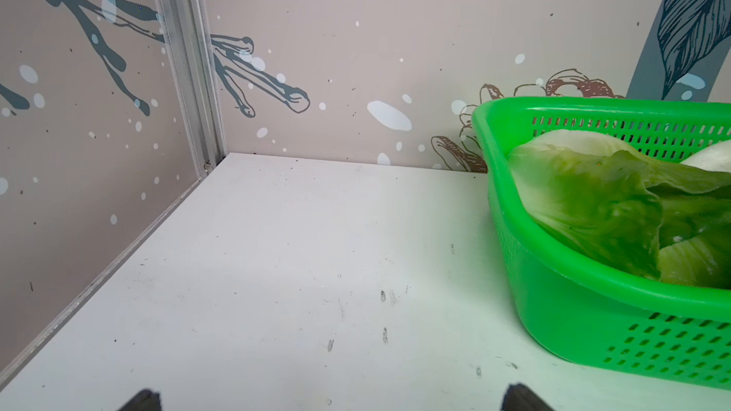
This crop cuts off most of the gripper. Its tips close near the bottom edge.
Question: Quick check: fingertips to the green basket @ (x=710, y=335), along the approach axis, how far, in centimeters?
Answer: Around 6.8 cm forward.

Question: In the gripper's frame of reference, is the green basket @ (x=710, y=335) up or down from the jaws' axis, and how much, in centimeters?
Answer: Move the gripper 4.8 cm down.

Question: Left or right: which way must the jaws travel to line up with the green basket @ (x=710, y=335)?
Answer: Should be right.

